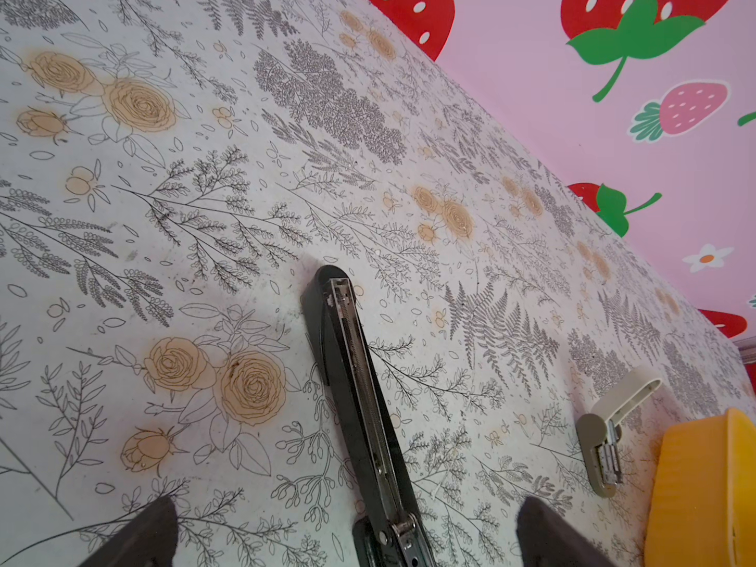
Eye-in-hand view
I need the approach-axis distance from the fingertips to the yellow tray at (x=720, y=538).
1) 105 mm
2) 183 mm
1) 105 mm
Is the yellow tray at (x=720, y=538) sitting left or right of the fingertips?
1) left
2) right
2) right
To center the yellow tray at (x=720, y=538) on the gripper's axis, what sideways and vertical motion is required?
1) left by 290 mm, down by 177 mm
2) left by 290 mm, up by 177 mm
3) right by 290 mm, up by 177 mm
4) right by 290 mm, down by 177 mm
4) right by 290 mm, down by 177 mm
